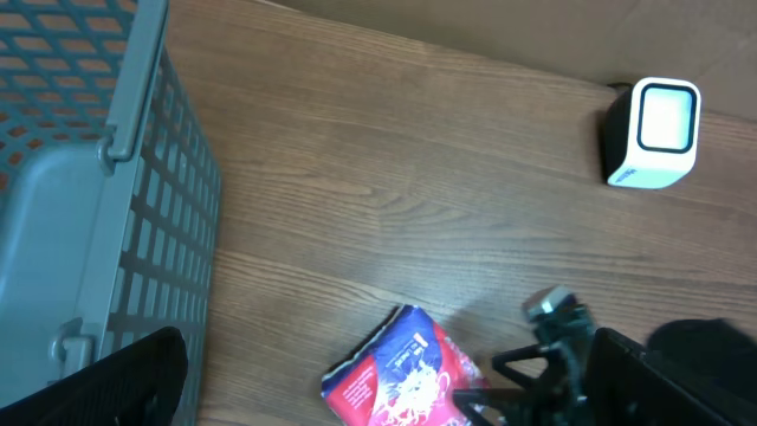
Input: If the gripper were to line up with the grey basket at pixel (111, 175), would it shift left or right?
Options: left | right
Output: left
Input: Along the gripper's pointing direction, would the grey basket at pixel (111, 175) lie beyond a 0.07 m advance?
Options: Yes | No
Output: Yes
